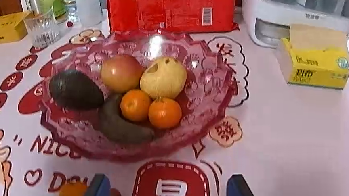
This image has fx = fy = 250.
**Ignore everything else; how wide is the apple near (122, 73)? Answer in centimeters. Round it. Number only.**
7

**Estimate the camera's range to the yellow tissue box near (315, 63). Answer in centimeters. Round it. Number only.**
38

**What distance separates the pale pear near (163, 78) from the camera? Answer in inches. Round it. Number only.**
14

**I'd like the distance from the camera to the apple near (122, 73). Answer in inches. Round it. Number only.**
14

